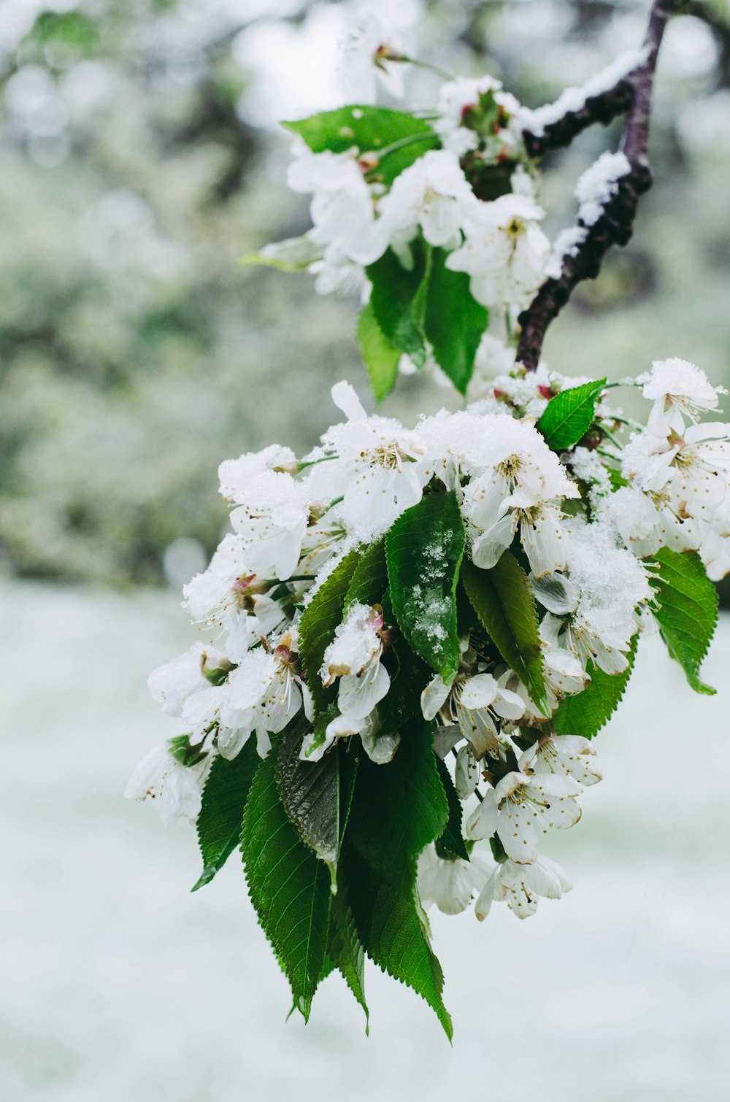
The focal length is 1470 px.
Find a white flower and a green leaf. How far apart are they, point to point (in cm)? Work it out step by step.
White flower: at (517, 498), depth ≈ 31.1 cm
Green leaf: at (394, 862), depth ≈ 32.0 cm
Gap across the image ≈ 8.3 cm
Depth gap = 32.0 - 31.1 = 0.9 cm
Straight-line distance = sqrt(gap across the image^2 + depth gap^2) = sqrt(8.3^2 + 0.9^2) = 8.3 cm
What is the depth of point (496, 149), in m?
0.441
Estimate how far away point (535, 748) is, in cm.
33.2
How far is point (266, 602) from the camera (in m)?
0.338
